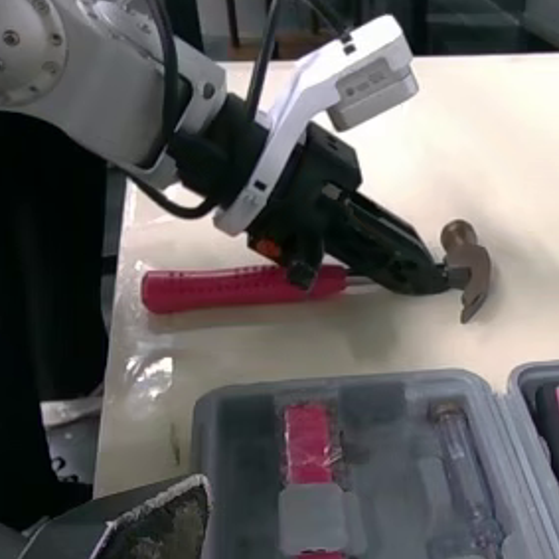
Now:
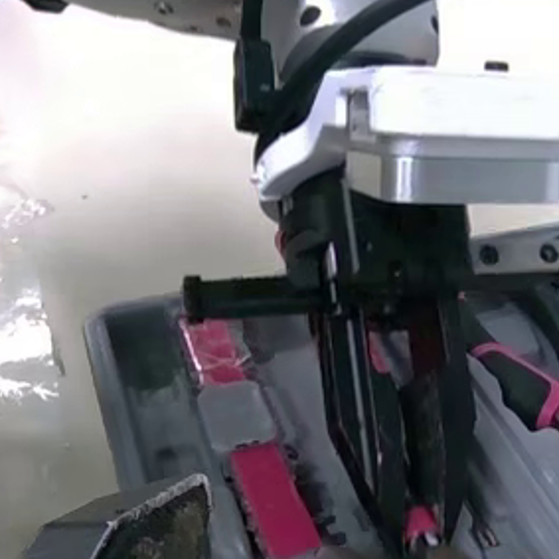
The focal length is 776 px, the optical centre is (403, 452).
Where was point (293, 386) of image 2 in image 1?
[379, 496]
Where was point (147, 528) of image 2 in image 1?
on the gripper
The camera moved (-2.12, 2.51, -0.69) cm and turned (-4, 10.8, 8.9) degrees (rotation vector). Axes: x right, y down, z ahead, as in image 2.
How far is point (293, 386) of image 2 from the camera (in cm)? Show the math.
Match in image 1: (379, 496)
Lens distortion: small
Without the rotation = (379, 496) rotated by (4, -10.8, -8.9) degrees = (234, 457)
Shift in y = 457 - 386 = 71 px
Pixels from centre = 457 - 452 = 5 px
Depth = (focal length * move down - pixels from centre * move ahead) / shift = (776 * 2.51 - 5 * (-0.69)) / 71 = (1947.76 - (-3.45)) / 71 = 1951.21 / 71 = 27.5 cm
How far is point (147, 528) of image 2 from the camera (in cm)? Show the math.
Match in image 1: it moves with the camera, so can't triangulate
Depth ~ 8.0 cm
